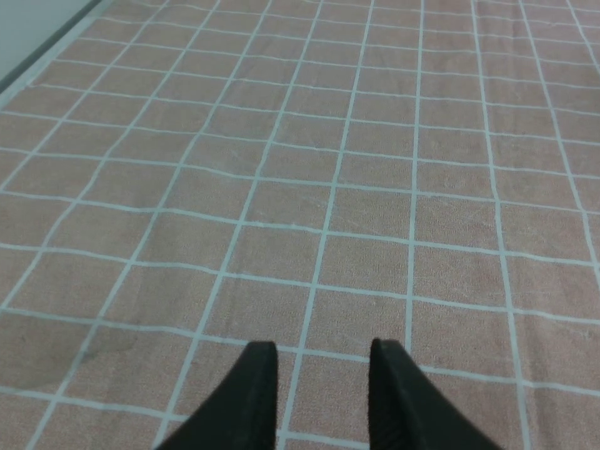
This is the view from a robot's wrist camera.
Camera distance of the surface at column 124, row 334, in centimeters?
Depth: 26.2cm.
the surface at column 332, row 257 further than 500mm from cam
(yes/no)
No
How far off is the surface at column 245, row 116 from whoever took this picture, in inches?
It's 15.9in away.
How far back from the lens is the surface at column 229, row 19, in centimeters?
It's roughly 52.2cm from the lens.
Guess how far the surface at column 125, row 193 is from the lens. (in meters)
Looks like 0.337m.
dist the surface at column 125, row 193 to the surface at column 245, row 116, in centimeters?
Looks like 11.0cm.
